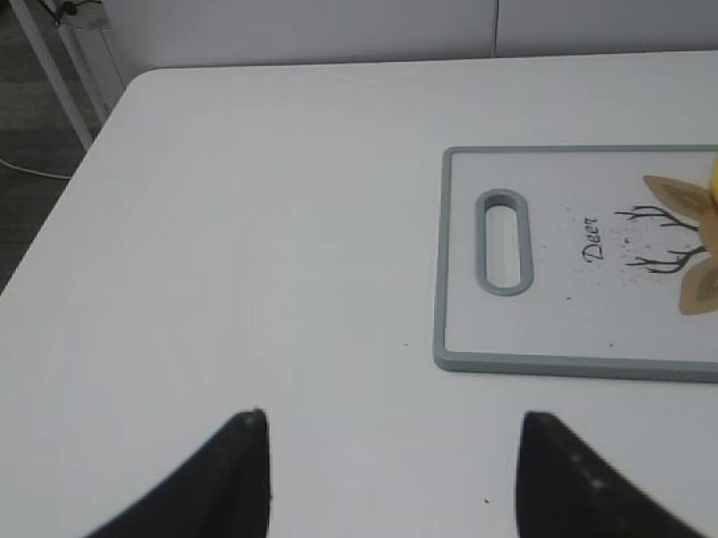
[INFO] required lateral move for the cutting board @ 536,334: right
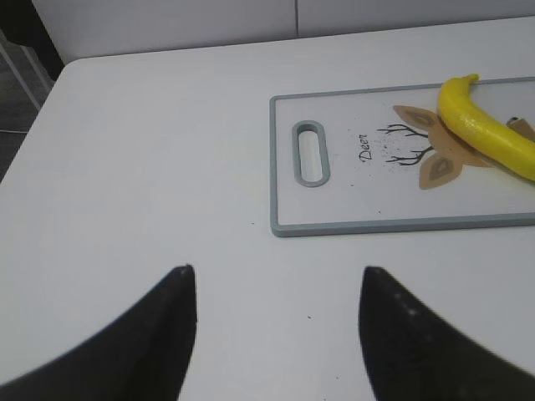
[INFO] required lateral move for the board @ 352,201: right
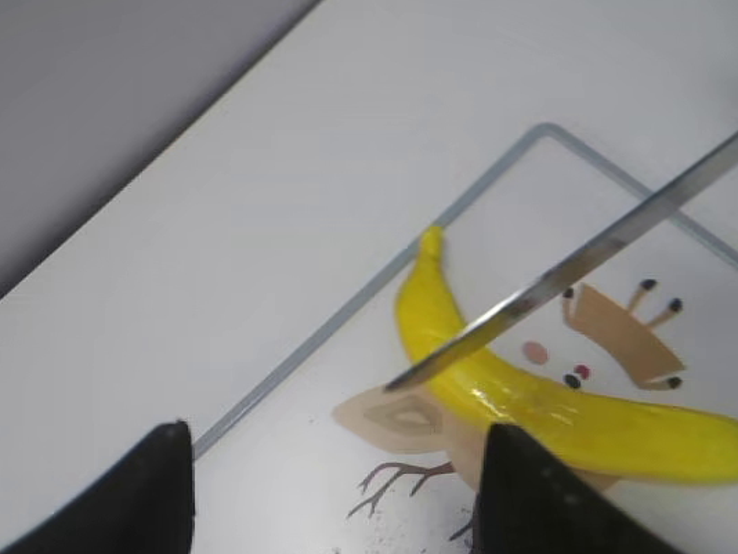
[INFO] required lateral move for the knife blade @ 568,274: right
